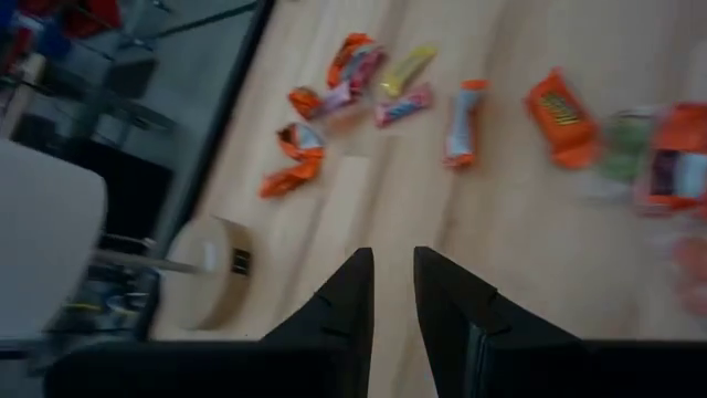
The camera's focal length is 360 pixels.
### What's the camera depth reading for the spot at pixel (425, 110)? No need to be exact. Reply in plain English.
The distance between the camera and the spot at pixel (425, 110) comes out to 34 cm.

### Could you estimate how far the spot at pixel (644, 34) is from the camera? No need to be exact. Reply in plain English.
From the lens, the spot at pixel (644, 34) is about 25 cm away.

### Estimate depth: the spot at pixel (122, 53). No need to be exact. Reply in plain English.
In this image, the depth of the spot at pixel (122, 53) is roughly 382 cm.

